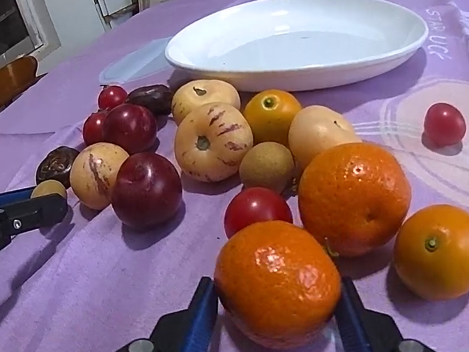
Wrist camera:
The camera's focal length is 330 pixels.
Any idea which is longer in real life, the orange mandarin or the lone cherry tomato @ <444, 124>? The orange mandarin.
In the image, should the red cherry tomato @ <258, 209> move up or down to reach the lone cherry tomato @ <444, 124>? Up.
Going by the image alone, is the smooth orange citrus on the right or the left of the orange mandarin? Right.
Answer farther or closer: relative to the camera, which way must the orange mandarin move to reach the lone cherry tomato @ <444, 124>? Farther.
As the camera sees it, how much left or right, up or down, and forward or back does the red cherry tomato @ <258, 209> need to travel to get to the orange mandarin @ <278, 283>? Right 8 millimetres, down 22 millimetres, back 36 millimetres.
